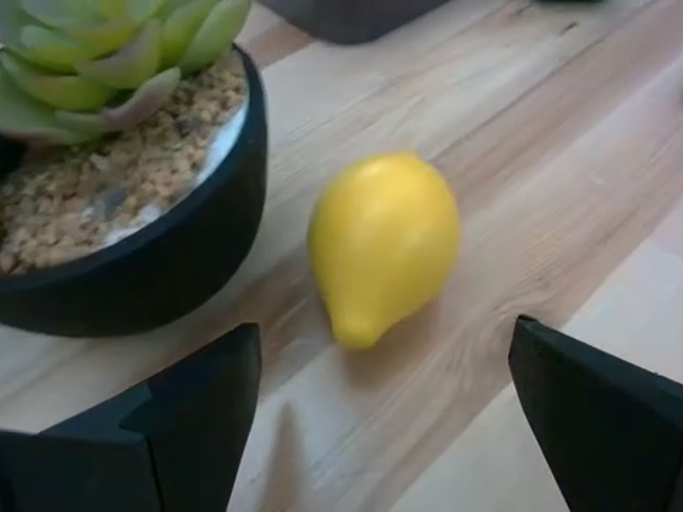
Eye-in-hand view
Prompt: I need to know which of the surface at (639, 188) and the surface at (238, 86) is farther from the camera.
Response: the surface at (639, 188)

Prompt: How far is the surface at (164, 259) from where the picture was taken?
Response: approx. 0.103 m

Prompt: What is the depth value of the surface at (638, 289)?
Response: approx. 0.148 m

